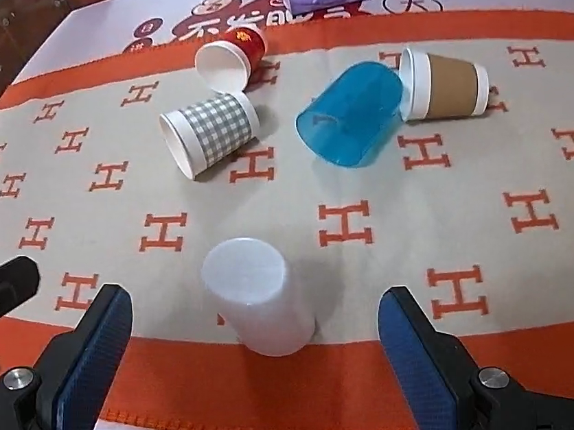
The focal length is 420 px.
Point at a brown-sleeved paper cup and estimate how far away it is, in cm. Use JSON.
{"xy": [440, 88], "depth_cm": 37.6}
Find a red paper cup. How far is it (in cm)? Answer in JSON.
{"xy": [226, 63], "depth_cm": 49.7}
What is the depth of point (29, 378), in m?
0.077
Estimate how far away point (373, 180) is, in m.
0.394
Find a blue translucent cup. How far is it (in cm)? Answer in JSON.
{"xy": [348, 122], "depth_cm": 36.9}
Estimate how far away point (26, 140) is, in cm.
59.5
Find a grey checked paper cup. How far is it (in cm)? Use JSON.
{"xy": [207, 131], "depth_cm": 41.1}
